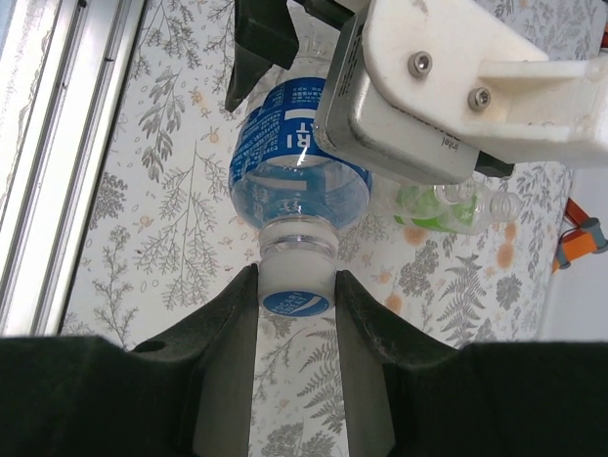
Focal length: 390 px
[request] i need the depth for the green bottle at 447,203
In centimetres, please.
[reply] 34.8cm
[request] Find the depth of the cap at 296,302. In centimetres, please.
[reply] 14.4cm
[request] which is deeper the surface at 226,233 or the surface at 34,133
[reply] the surface at 226,233
[request] Calculate the distance from the surface at 480,132 to the cap at 296,302. In centimetres, please.
[reply] 8.5cm
[request] I want to know how far the surface at 480,132 is from the camera. In centimetres, please.
[reply] 9.4cm
[request] Along the viewing direction, how far away is the surface at 103,70, in centimetres?
[reply] 34.3cm
